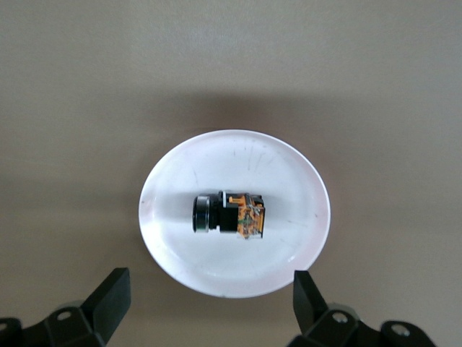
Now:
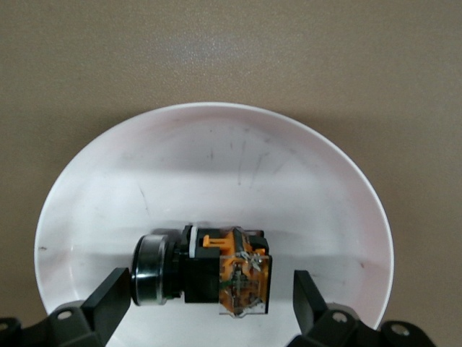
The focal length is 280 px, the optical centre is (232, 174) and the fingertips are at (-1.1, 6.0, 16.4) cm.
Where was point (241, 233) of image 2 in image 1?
[249, 196]
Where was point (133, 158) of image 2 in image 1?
[191, 155]
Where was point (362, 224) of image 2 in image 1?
[315, 193]
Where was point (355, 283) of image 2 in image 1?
[312, 226]
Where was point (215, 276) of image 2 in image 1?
[235, 217]
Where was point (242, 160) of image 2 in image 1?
[251, 156]
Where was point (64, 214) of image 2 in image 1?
[153, 184]
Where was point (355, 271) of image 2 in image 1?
[312, 219]
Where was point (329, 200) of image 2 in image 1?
[298, 179]
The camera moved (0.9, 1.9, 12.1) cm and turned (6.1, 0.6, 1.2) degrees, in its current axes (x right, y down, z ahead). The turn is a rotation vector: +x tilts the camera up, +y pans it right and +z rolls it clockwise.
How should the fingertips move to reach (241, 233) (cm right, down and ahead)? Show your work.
Match in image 1: (249, 196)
Lens distortion: small
Corrected for the turn = (249, 196) rotated by (-6.1, -0.6, -1.2) degrees = (247, 226)
Parallax in y = 226 - 233 = -7 px, too small to triangulate
Estimated depth: about 15.1 cm
Right of the camera = (x - centre x) * depth / focal length = (241 - 232) * 15.1 / 280 = 0.5 cm
Down from the camera = (y - centre y) * depth / focal length = (233 - 174) * 15.1 / 280 = 3.2 cm
From the fingertips = (right, down, depth) - fingertips = (0.5, 3.2, 15.1) - (-1.1, 6.0, 16.4) = (1.6, -2.8, -1.3) cm
Would the fingertips close on that exact spot? no
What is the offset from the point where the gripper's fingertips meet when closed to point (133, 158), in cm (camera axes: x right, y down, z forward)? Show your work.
Match in image 1: (191, 155)
Lens distortion: small
Corrected for the turn = (191, 155) rotated by (-6.1, -0.6, -1.2) degrees = (188, 186)
Parallax in x = 188 - 133 = 55 px
Pixels from centre = 188 - 232 = -44 px
Depth = (focal length * move right - pixels from centre * move ahead) / parallax = (280 * 0.9 - (-44) * 12.1) / 55 = (252 - (-532.4)) / 55 = 784.4 / 55 = 14.3 cm
Right of the camera = (x - centre x) * depth / focal length = (133 - 232) * 14.3 / 280 = -5.1 cm
Down from the camera = (y - centre y) * depth / focal length = (158 - 174) * 14.3 / 280 = -0.8 cm
From the fingertips = (right, down, depth) - fingertips = (-5.1, -0.8, 14.3) - (-1.1, 6.0, 16.4) = (-4.0, -6.8, -2.1) cm
Would the fingertips close on that exact spot? no
